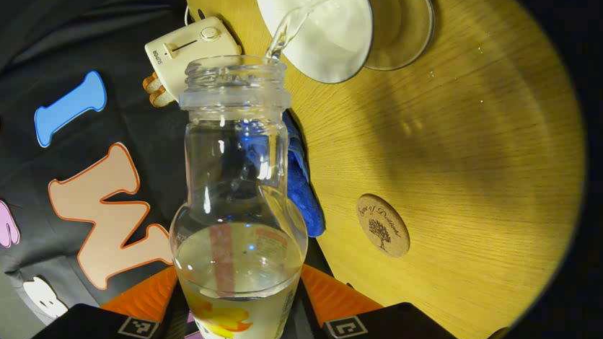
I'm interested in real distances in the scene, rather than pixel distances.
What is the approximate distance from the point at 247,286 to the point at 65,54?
70.3 cm

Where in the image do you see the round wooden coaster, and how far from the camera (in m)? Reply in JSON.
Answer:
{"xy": [383, 226], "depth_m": 0.258}

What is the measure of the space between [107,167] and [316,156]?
1.545 feet

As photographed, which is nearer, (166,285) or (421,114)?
(166,285)

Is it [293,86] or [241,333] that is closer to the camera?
[241,333]

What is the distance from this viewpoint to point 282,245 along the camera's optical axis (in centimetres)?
8.2

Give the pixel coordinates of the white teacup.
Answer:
(317,11)

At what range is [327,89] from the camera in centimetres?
21.7

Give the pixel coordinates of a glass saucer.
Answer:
(404, 4)

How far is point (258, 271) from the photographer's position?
0.248 ft

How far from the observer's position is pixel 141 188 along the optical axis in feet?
1.423

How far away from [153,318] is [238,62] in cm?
11.5

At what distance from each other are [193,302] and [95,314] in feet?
0.147

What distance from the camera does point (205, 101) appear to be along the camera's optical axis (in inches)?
2.60

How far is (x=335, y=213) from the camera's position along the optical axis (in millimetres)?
375

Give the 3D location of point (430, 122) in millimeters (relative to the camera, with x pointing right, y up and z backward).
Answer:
(89, 34, -136)

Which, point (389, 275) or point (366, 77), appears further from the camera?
point (389, 275)

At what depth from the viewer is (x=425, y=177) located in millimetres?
165

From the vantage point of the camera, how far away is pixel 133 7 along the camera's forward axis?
1.059ft

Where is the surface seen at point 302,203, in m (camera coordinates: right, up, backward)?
(0.003, -0.065, -0.385)

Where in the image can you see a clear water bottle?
(238, 208)
